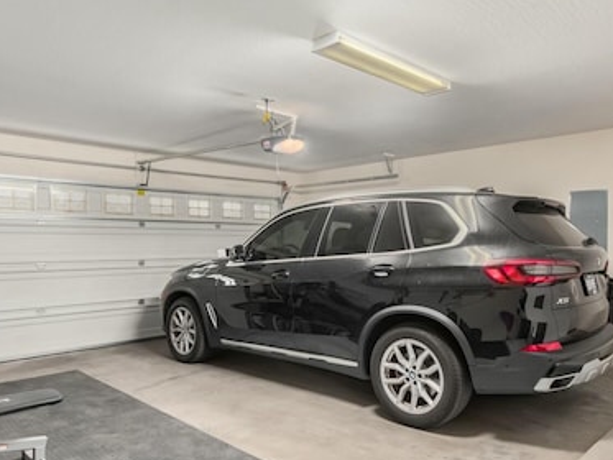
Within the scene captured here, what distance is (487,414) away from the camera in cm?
328

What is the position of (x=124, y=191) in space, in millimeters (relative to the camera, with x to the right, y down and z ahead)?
(-2526, -531, 6397)

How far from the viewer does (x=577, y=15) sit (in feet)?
7.93

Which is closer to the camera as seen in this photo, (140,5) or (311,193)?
(140,5)

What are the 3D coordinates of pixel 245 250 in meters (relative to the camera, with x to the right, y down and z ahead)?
(-0.60, 0.21, 4.52)

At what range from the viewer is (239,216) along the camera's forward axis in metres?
7.67

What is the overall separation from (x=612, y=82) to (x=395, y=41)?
6.52 feet

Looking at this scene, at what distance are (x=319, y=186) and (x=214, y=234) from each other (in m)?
2.11

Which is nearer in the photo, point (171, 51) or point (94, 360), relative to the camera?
point (171, 51)

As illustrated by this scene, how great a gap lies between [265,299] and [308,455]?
1628 millimetres

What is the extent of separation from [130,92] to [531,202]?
3405 mm

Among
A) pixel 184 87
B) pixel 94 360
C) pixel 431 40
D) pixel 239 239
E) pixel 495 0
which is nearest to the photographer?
pixel 495 0

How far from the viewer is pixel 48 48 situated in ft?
10.2

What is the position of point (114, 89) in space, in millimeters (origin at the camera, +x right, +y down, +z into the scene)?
(-1611, -1185, 3903)

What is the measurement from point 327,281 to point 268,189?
15.9 ft

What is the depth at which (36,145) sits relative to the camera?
5.76m

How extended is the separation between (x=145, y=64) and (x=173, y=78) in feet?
0.90

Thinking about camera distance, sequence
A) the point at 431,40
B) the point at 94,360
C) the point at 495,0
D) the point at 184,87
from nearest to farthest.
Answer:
the point at 495,0
the point at 431,40
the point at 184,87
the point at 94,360

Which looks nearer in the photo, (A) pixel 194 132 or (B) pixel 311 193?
(A) pixel 194 132

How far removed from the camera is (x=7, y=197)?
546 centimetres

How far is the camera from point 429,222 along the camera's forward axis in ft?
10.5

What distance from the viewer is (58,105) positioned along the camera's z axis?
443 centimetres

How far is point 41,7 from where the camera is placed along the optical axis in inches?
100
